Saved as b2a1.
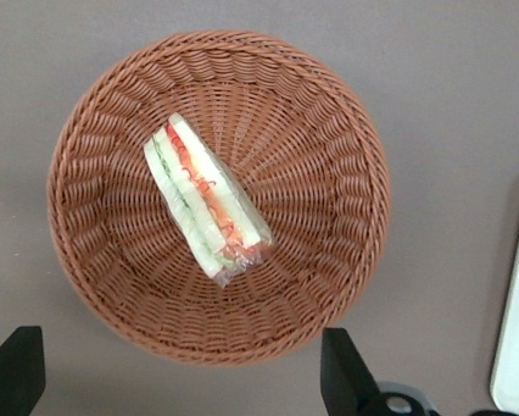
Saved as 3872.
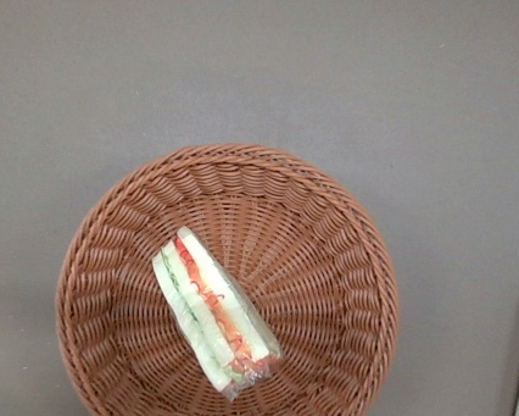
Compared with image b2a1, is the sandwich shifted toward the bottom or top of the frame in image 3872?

bottom

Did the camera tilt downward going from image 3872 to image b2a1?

yes

